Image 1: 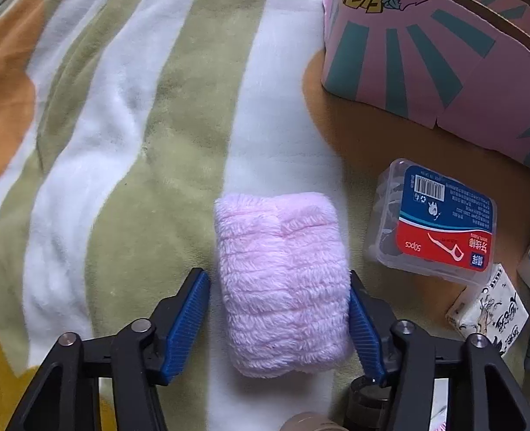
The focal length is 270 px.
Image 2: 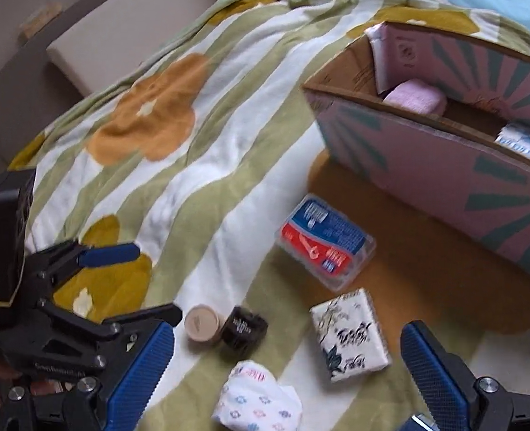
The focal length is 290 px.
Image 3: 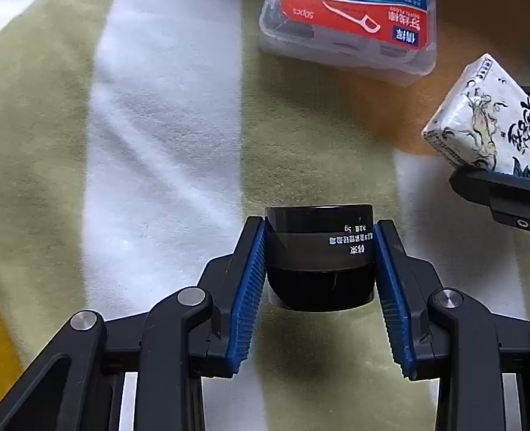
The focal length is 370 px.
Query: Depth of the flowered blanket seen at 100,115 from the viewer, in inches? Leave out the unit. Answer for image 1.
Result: 6.9
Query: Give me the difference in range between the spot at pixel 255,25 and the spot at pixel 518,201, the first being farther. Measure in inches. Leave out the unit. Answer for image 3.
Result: 1.7
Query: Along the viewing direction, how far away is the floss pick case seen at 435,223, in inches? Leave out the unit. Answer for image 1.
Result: 4.4
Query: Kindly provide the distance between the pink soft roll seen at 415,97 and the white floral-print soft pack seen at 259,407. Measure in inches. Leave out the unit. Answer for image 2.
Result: 13.2
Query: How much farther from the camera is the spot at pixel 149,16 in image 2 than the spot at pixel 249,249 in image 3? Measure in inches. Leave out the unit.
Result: 21.1
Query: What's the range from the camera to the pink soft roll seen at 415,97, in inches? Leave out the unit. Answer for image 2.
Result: 10.5
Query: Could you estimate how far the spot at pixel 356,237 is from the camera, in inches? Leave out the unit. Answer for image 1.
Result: 5.5
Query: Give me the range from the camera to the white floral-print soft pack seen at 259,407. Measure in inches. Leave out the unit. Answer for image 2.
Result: 6.9
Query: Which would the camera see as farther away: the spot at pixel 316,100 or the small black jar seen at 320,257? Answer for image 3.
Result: spot at pixel 316,100
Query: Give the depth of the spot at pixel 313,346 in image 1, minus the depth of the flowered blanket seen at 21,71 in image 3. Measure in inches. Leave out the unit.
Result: -1.7
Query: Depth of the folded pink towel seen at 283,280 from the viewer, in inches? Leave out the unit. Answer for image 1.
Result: 3.8
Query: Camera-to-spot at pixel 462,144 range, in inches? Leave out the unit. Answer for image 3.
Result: 4.9
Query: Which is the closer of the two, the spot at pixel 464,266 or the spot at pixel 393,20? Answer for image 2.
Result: spot at pixel 464,266
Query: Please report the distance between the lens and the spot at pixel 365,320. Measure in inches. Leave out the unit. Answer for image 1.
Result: 3.3
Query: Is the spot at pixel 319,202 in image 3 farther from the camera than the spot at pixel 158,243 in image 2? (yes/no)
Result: no
